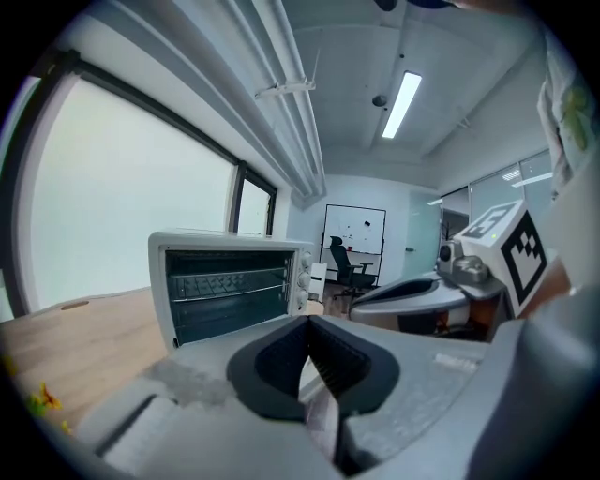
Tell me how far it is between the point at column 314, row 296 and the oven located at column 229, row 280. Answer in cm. Close to 81.7 centimetres.
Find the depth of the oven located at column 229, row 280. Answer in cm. Maybe 30.4 centimetres.
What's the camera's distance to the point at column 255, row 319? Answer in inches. About 14.5 inches.
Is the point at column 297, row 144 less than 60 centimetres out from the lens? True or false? false
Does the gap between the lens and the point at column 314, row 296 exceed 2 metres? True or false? false
